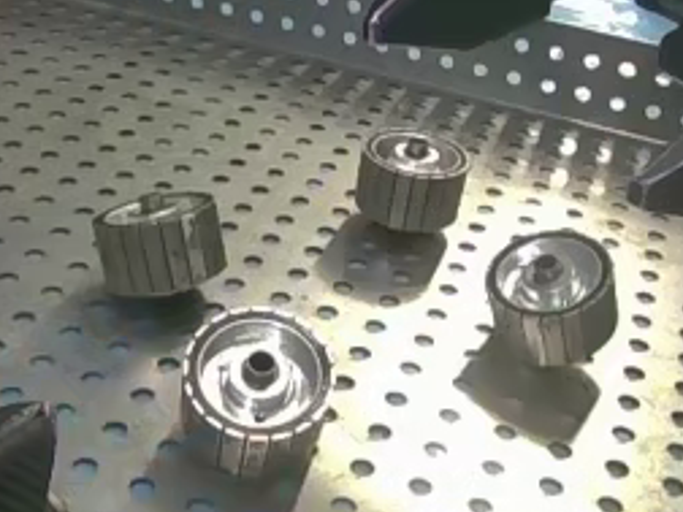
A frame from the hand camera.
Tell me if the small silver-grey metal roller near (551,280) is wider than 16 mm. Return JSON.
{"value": true}
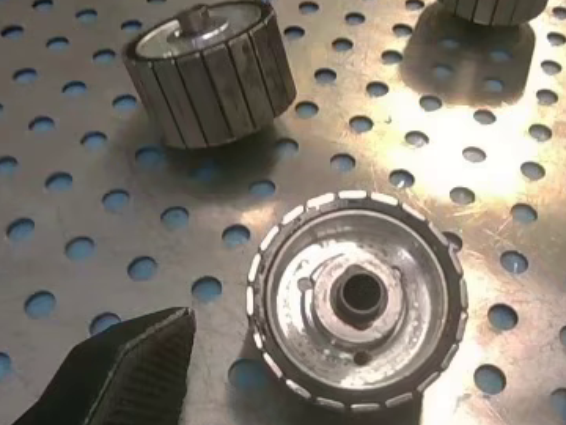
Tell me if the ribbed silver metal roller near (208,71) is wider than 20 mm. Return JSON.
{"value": true}
